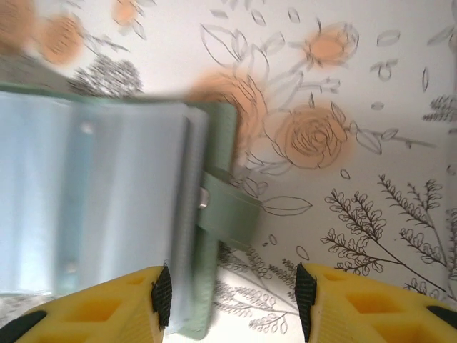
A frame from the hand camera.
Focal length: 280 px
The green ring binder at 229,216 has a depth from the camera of 4.4 in.
